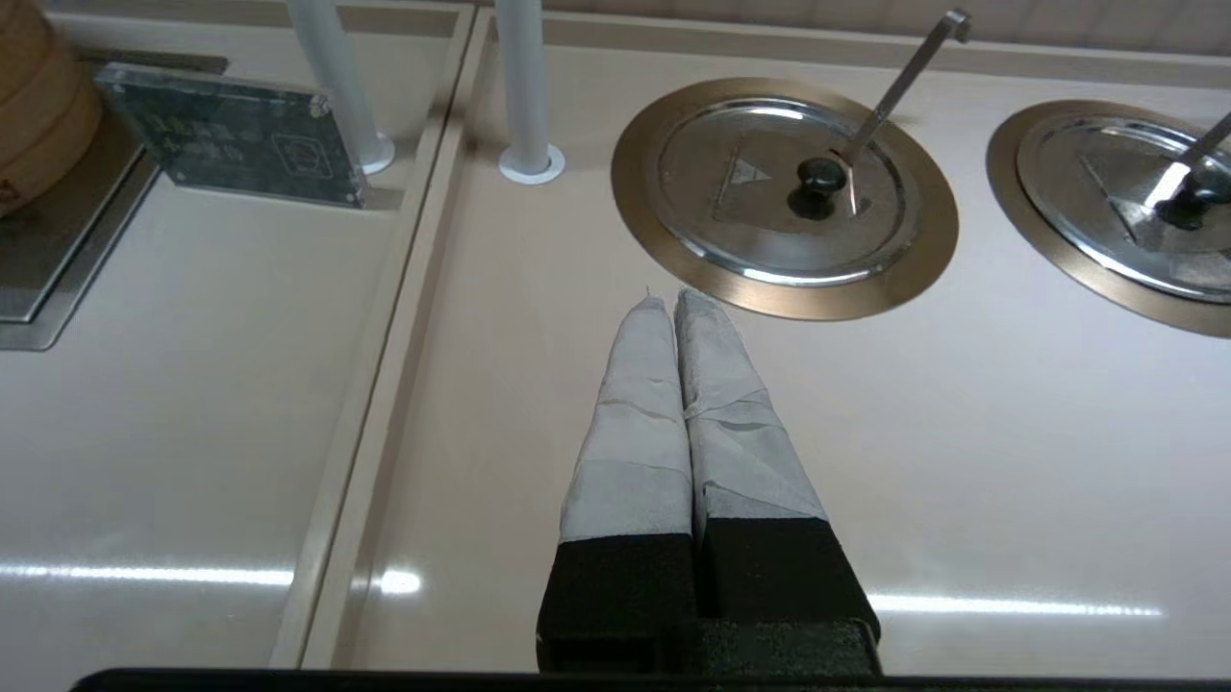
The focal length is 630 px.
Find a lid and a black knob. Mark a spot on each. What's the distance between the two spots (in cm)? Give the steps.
Lid: pixel (715, 147), depth ≈ 57.2 cm
Black knob: pixel (822, 176), depth ≈ 51.9 cm
Gap in the image plane ≈ 9.1 cm
Depth gap = 57.2 - 51.9 = 5.3 cm
Straight-line distance = sqrt(gap in the image plane^2 + depth gap^2) = sqrt(9.1^2 + 5.3^2) = 10.5 cm
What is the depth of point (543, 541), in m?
0.369
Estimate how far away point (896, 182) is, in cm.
55.3
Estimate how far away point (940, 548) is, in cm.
38.2
